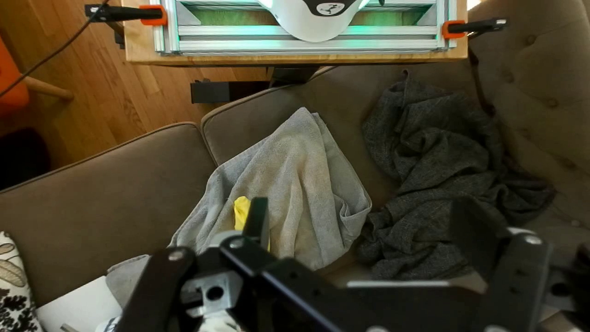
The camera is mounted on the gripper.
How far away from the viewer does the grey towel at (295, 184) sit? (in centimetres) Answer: approx. 88.6cm
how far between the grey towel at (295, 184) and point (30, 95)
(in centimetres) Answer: approx. 110.0cm
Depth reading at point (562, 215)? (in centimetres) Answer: approx. 89.4cm
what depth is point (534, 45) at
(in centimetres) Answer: approx. 71.7cm
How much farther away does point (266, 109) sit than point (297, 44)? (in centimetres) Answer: approx. 34.0cm
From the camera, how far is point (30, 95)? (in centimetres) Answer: approx. 125.9cm
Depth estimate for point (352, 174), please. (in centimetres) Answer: approx. 90.8cm
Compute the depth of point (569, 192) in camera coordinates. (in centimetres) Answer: approx. 82.9cm
